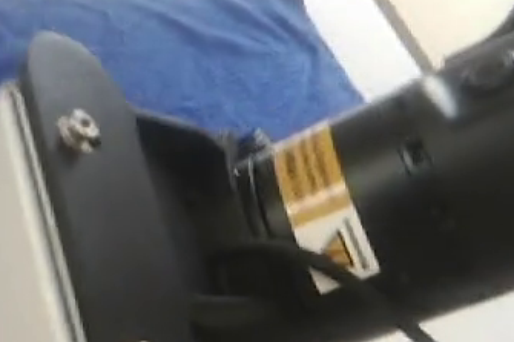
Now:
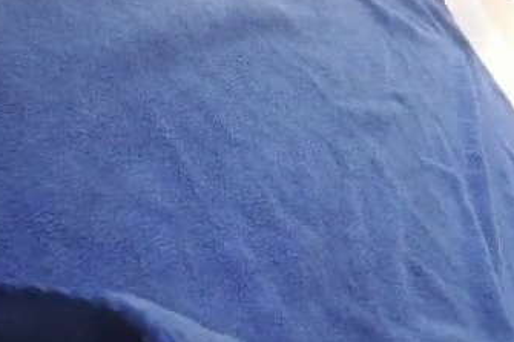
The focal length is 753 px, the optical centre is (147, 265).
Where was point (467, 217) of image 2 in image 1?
hidden
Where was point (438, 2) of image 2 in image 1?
[289, 8]
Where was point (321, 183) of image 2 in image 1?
hidden
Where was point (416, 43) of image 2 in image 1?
[233, 60]
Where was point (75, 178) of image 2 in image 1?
out of view
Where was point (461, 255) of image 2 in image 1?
hidden
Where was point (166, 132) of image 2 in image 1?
out of view
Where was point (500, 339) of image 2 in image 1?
hidden
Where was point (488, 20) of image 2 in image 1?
[374, 19]
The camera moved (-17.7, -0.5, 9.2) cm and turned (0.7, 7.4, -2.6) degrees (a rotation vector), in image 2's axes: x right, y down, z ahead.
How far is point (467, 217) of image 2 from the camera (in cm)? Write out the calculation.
Same point in image 1: hidden, so can't triangulate
Depth ≈ 39.4 cm
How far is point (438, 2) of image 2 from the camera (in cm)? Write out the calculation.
Same point in image 1: (289, 8)
Lens distortion: small
Without the rotation = (289, 8) rotated by (-0.7, -7.4, 2.6) degrees = (201, 27)
Shift in x = 201 - 438 = -237 px
Pixels from centre = 201 - 147 = 54 px
Depth = (focal length * move right - pixels from centre * move ahead) / shift = (753 * (-17.7) - 54 * 9.2) / (-237) = (-13328.1 - 496.8) / (-237) = -13824.9 / (-237) = 58.3 cm
